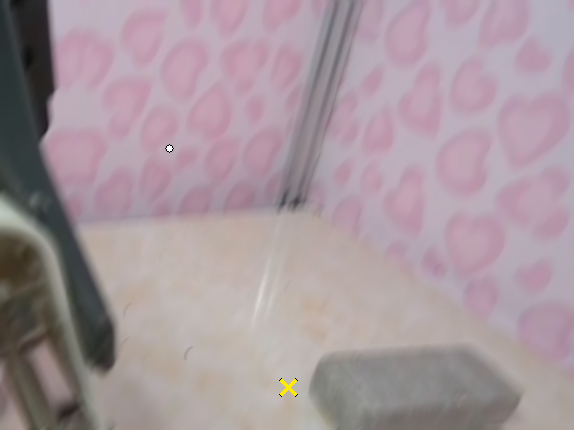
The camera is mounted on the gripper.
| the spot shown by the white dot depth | 804 millimeters |
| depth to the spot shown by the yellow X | 486 millimeters |
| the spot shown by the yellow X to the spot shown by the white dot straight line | 428 millimeters |
